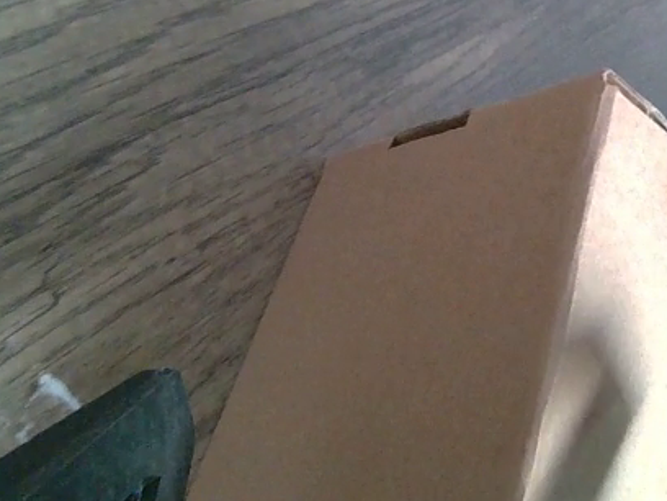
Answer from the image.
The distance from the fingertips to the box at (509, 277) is 2cm.
